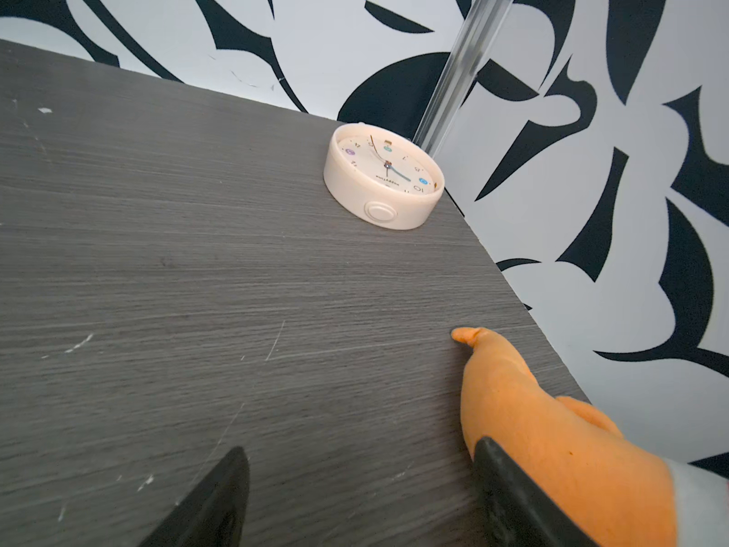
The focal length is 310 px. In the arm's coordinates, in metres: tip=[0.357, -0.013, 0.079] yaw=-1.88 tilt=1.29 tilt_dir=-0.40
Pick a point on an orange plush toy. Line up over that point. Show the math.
Orange plush toy: at (635, 498)
Spot straight below the gripper: (332, 503)
Offset right in the picture ≈ 0.100 m
Offset up in the picture ≈ -0.005 m
Picture right, in the arm's axes = (cos(yaw), sin(yaw)) = (cos(-1.88), sin(-1.88)) = (-0.304, -0.953)
Picture up, in the arm's axes = (-sin(yaw), cos(yaw)) = (0.953, -0.304)
Move = offset right × picture right + offset up × picture up = 0.100 × (-0.304, -0.953) + (-0.005) × (0.953, -0.304) = (-0.035, -0.094) m
New position = tip + move = (0.357, -0.013) + (-0.035, -0.094) = (0.322, -0.107) m
Distance to move = √((-0.035)² + (-0.094)²) = 0.100 m
Lined up before moving (within 0.02 m)? 0.100 ≥ 0.02, so no
